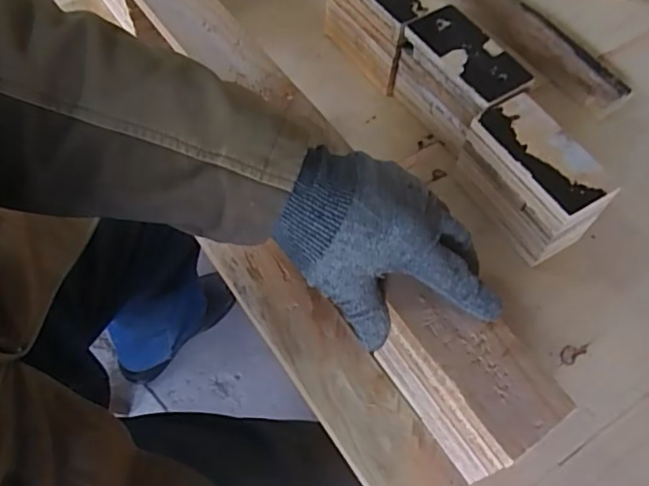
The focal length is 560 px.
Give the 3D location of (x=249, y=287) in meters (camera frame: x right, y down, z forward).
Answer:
(-0.064, 0.038, 0.477)

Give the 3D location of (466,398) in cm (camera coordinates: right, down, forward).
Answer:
(8.8, 9.7, 35.1)

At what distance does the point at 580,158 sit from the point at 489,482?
0.27 metres

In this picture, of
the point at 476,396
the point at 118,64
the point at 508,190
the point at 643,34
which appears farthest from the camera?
the point at 643,34

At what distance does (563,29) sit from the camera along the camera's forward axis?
64.4 centimetres

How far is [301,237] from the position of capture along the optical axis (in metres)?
0.34

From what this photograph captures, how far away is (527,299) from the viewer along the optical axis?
49.5 cm

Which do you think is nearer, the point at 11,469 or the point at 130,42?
the point at 130,42

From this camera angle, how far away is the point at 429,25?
53.8 cm

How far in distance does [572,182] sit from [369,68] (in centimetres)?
25.8

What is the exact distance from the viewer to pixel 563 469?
1.413ft

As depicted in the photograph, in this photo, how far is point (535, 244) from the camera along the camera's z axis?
48.4 cm

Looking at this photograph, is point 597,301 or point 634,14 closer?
point 597,301

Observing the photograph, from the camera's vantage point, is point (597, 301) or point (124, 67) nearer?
point (124, 67)

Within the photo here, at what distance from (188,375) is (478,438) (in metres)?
0.81

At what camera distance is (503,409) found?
348 millimetres

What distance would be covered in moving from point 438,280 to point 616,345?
22.1 centimetres

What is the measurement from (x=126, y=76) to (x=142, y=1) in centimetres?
25.1

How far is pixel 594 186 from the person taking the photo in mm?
448

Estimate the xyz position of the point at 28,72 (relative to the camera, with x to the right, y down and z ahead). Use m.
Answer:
(-0.158, -0.091, 0.301)

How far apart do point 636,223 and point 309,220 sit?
1.188 feet

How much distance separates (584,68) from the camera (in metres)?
0.61

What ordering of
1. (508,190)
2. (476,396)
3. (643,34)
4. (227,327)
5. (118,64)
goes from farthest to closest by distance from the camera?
1. (227,327)
2. (643,34)
3. (508,190)
4. (476,396)
5. (118,64)
